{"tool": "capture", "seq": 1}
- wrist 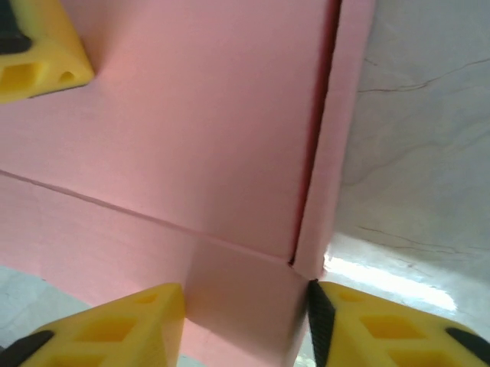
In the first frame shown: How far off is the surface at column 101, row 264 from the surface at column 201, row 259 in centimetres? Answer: Approx. 4.6 centimeters.
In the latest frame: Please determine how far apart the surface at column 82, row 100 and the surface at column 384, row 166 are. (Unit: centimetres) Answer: Approx. 10.9 centimeters.
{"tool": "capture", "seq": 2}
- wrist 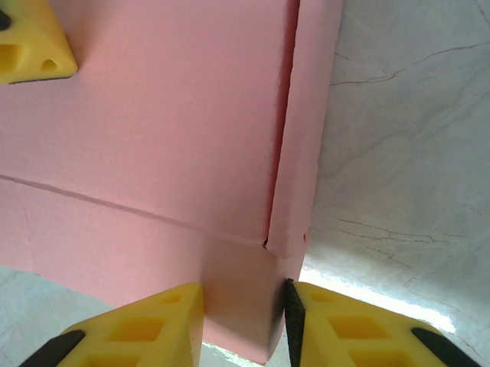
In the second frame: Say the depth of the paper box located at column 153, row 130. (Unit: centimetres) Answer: Approx. 9.8 centimeters.
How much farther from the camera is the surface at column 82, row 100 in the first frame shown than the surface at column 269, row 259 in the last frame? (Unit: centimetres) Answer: 2.3 centimeters.
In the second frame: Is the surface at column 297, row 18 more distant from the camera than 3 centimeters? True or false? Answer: True.
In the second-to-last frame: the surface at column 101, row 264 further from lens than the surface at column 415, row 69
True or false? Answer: True.
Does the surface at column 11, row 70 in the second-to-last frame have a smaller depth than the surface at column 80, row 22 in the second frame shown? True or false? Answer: True.
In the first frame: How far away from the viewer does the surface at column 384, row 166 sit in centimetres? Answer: Approx. 10.1 centimeters.
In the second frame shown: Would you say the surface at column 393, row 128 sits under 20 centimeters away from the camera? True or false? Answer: True.
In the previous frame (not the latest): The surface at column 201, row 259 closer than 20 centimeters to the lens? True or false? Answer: True.
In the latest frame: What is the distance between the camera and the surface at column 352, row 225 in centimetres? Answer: Approx. 10.9 centimeters.
